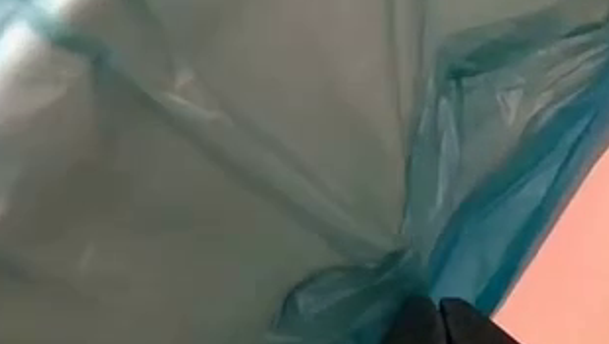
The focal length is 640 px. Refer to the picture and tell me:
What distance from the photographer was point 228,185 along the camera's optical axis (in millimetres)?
94

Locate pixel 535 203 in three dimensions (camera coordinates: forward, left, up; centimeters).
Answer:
(10.7, -4.0, -0.5)

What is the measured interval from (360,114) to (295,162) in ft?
0.039

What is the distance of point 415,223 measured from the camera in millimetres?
101

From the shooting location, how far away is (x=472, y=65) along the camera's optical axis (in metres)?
0.101

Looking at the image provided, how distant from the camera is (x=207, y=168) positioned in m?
0.093

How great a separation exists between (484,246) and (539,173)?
0.016 m

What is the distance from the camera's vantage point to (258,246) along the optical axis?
9.8cm

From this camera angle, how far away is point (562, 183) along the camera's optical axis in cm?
10.8

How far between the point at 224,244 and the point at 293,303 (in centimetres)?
1.5

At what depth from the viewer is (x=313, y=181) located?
0.095 m

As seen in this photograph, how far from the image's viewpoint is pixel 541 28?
102mm

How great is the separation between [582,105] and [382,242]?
0.043 metres

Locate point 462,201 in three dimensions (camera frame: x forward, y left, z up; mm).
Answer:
(103, -26, -5)
